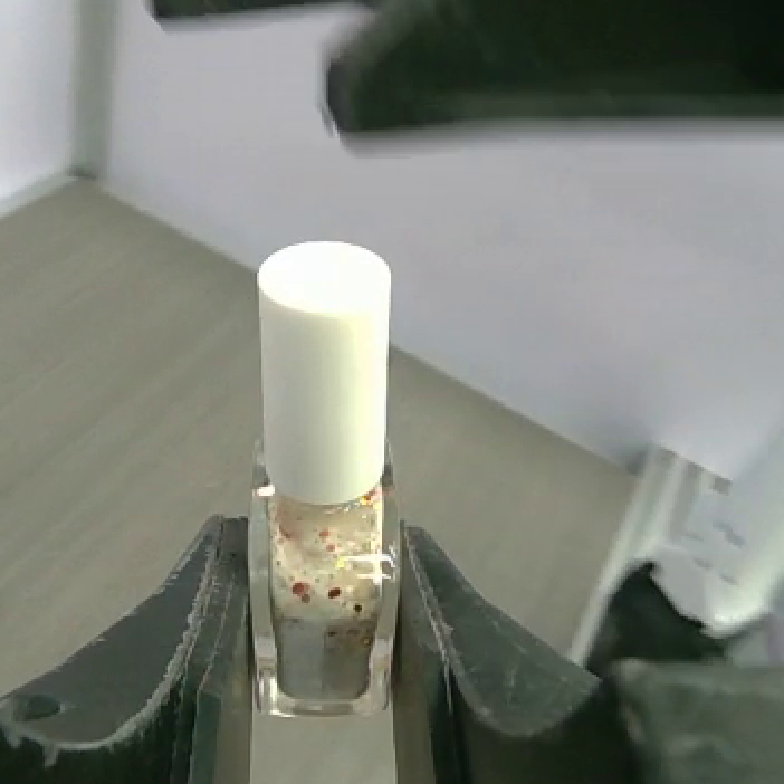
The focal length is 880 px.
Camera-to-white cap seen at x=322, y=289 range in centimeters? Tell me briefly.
Close to 10 cm.
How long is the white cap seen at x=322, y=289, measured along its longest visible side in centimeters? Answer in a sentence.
It comes to about 3 cm.
